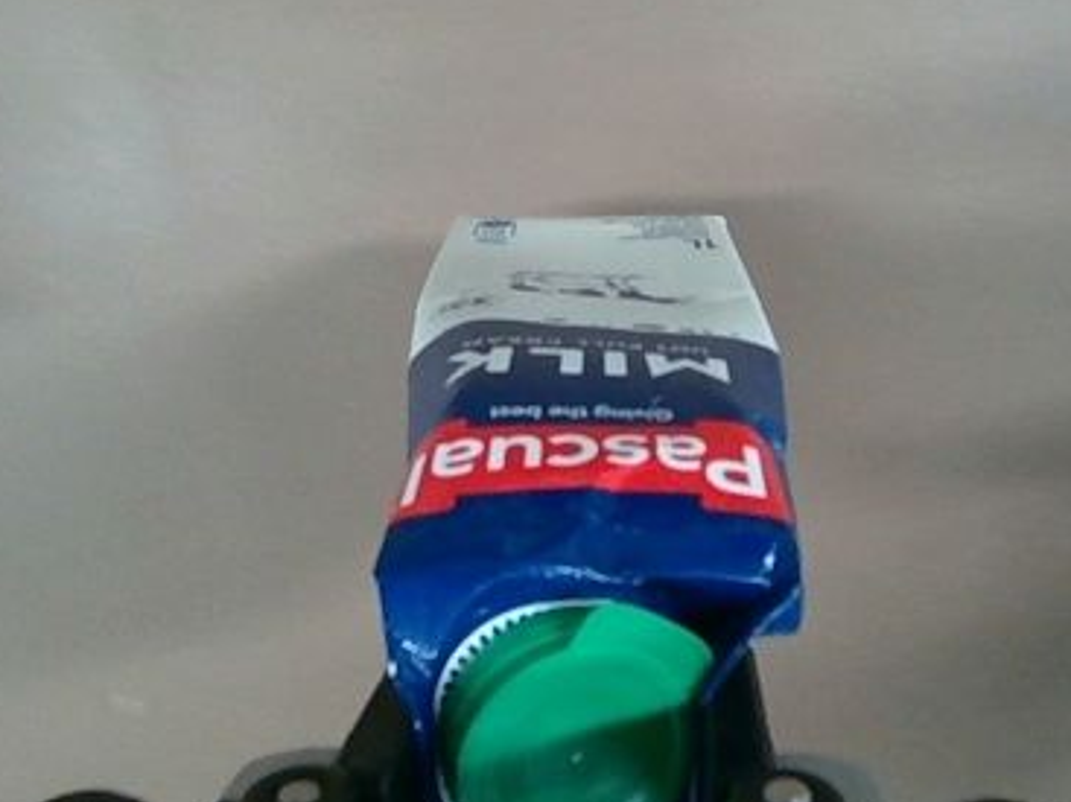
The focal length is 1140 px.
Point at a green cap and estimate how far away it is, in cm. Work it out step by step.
Location: (579, 736)
Edges: (435, 712), (689, 767)
Size in pixels = √((689 − 435)² + (767 − 712)²) = 260 px
True size ≈ 3.0 cm
Depth = focal length × true size / size in pixels = 1140 × 3.0 / 260 = 13.2 cm
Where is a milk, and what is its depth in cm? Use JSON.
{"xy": [590, 456], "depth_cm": 14.7}
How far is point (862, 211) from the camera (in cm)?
39.3
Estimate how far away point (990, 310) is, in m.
0.40
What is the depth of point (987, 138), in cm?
39.2
